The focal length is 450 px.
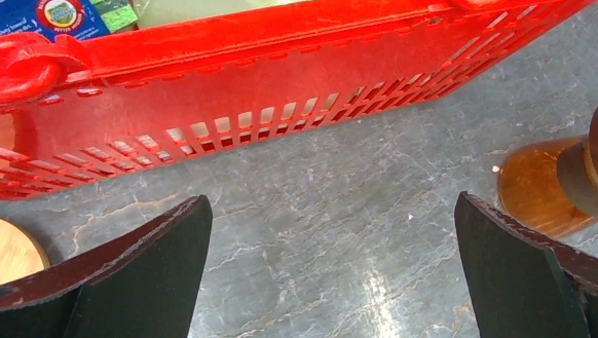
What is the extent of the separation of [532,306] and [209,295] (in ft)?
0.981

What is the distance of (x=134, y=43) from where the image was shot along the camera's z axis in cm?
14.7

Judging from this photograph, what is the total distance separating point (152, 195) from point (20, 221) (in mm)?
97

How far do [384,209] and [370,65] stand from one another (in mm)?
168

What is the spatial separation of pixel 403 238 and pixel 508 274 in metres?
0.283

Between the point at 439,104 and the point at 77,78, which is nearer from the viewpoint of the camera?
the point at 77,78

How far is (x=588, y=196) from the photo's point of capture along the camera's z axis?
0.296 m

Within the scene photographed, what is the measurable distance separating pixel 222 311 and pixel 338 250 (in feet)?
0.338

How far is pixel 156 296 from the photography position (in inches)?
4.25

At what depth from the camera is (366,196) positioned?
38.5cm

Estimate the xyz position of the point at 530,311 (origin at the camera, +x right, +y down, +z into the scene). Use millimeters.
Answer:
(48, 30, 89)

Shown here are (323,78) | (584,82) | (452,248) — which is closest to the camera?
(323,78)

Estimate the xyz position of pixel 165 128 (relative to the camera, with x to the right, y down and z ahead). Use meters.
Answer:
(-0.077, -0.024, 0.267)

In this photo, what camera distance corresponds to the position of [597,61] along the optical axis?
0.444 metres

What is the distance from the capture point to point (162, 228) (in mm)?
113

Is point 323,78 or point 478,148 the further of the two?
point 478,148

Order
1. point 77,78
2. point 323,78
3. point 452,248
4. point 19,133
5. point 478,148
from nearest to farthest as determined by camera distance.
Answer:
point 77,78
point 19,133
point 323,78
point 452,248
point 478,148

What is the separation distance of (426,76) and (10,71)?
24.9cm

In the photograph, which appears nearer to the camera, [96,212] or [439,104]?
[96,212]

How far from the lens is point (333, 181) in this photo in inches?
15.17

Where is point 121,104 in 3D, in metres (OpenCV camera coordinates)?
(-0.080, -0.030, 0.209)

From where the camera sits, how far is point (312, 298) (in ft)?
1.184

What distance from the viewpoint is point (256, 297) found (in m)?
0.357
